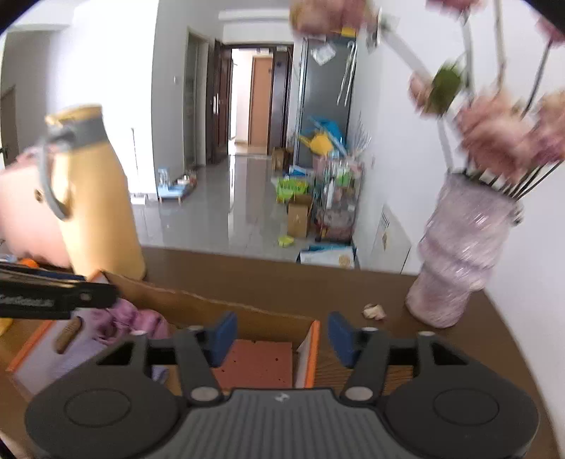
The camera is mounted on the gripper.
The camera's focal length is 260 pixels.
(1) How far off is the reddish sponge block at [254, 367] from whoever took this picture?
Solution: 26.8 cm
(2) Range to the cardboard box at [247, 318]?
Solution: 30.3 cm
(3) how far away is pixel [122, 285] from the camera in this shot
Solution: 32.2 cm
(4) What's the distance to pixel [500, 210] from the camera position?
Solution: 24.2 cm
